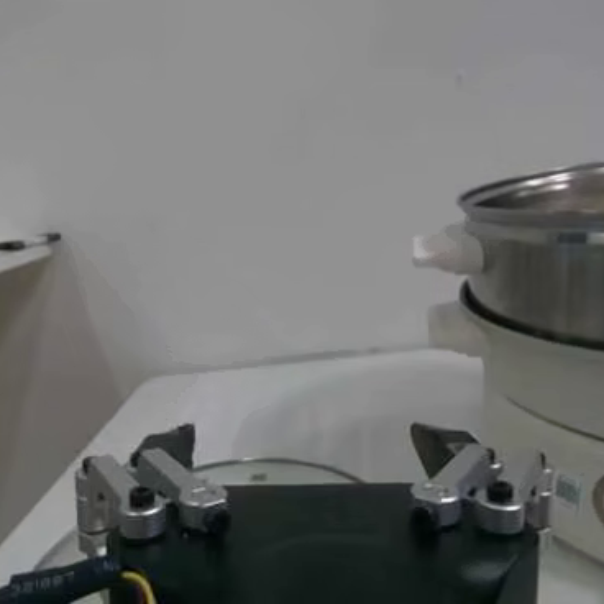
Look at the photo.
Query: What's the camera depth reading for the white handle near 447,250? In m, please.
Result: That's 0.355 metres.
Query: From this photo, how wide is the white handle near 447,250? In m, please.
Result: Around 0.047 metres across.
